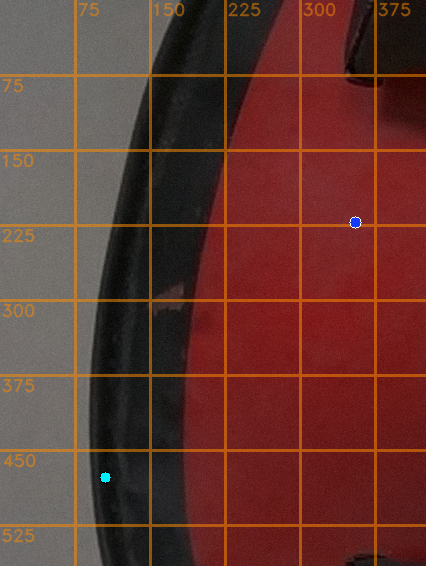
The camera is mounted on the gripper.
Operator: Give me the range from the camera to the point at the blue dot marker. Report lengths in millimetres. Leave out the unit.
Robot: 110
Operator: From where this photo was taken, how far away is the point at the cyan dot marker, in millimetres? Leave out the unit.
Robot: 131
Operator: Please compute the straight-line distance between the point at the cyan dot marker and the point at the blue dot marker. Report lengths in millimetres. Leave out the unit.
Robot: 59
